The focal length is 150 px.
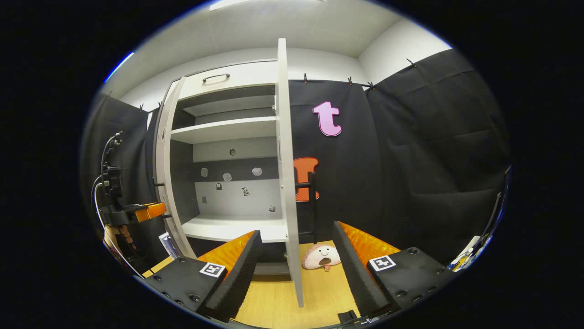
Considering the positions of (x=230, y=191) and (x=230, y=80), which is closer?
(x=230, y=80)

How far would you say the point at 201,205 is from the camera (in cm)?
76.6

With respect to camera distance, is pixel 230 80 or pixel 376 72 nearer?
pixel 230 80

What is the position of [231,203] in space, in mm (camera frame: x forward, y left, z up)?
(796, 370, -238)

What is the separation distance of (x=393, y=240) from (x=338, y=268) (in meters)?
0.658

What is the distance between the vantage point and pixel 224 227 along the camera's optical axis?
609 millimetres

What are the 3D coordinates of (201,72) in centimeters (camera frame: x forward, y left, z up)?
(41.6, 40.7, 48.2)

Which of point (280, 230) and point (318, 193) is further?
point (318, 193)

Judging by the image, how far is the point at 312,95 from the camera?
98.3cm

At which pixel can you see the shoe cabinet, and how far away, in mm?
[228, 87], 440 mm

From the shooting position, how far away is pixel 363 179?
3.315 feet

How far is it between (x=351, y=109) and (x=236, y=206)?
3.831 feet

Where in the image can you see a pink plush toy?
(322, 256)

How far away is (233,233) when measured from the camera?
56.0 cm

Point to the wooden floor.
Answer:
(273, 301)

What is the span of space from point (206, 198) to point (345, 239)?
35.22 inches

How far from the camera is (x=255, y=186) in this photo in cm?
81.5

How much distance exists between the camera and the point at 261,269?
617mm

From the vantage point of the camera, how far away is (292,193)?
20.8cm

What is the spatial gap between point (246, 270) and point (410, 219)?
115.7cm
